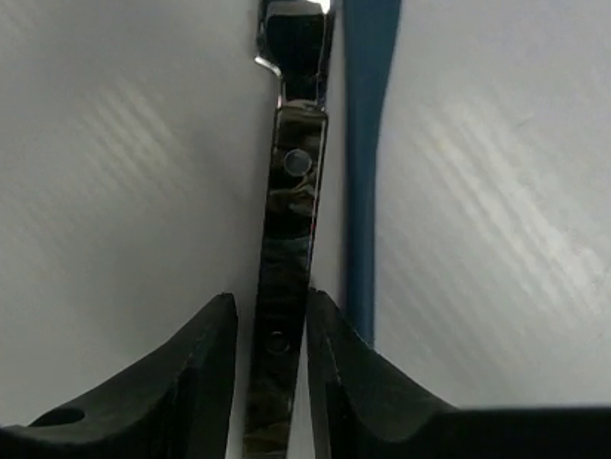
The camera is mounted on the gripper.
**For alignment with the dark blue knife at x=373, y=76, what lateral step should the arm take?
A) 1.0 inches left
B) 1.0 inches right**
B)

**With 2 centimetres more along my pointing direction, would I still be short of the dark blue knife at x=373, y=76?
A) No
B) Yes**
B)

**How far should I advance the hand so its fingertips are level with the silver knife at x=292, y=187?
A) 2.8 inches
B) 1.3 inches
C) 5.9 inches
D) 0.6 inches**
D)

